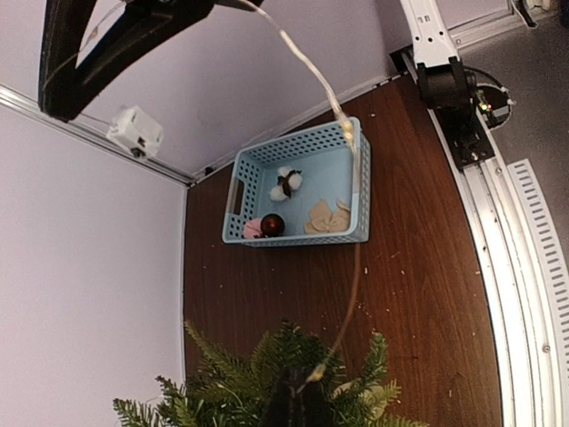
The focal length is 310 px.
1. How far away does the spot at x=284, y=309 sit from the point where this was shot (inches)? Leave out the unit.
22.4
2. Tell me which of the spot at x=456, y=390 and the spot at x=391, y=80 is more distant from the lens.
spot at x=391, y=80
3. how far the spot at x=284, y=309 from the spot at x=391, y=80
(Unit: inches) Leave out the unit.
20.4
